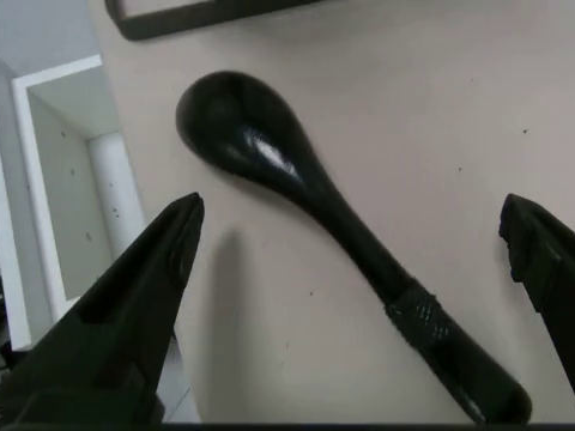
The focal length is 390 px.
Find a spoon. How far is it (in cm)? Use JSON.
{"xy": [240, 131], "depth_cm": 13.0}
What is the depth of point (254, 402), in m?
0.128
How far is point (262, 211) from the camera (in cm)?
14.6
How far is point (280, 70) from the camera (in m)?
0.166
